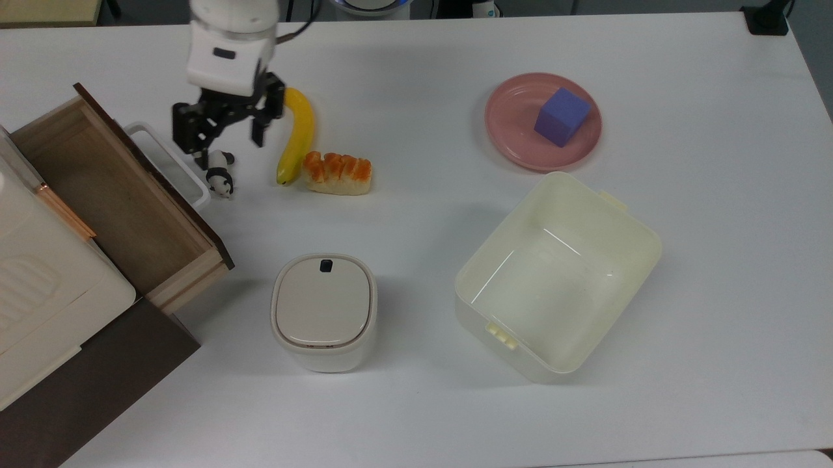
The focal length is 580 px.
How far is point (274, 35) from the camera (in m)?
0.613
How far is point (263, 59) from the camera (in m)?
0.608
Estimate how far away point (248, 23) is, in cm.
57.1
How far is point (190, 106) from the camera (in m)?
0.658
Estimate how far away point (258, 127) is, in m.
0.763
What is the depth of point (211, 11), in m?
0.561
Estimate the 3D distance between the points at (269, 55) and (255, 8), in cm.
6.7
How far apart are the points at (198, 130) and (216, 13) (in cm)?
18.2
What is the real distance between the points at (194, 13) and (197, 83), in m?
0.071
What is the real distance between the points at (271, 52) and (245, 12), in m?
0.068
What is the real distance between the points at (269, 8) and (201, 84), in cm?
10.2
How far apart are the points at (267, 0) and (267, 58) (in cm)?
6.4
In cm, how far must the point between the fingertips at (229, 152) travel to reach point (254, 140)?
4.0
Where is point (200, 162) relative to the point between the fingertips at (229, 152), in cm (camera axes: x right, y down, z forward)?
-2.4, 1.8, -3.8
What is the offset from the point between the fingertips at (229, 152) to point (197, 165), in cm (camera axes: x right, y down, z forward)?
-2.7, 2.2, -3.9
